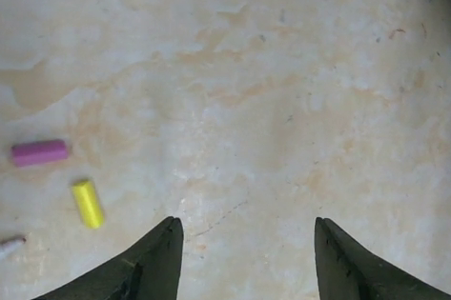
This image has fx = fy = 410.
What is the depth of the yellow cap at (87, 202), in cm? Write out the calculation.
True size ≈ 3.2 cm
Edge pixels: (80, 181), (96, 227)
Size in pixels = √((96 − 80)² + (227 − 181)²) = 49 px
Depth = focal length × true size / size in pixels = 410 × 3.2 / 49 = 26.8 cm
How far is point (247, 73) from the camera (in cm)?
31.8
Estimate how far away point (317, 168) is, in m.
0.367
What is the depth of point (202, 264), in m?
0.325
